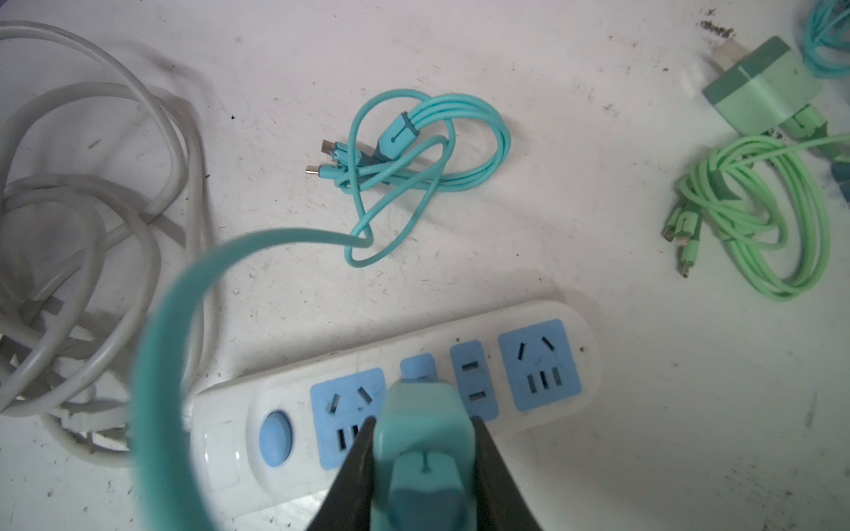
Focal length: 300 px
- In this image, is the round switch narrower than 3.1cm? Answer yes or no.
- Yes.
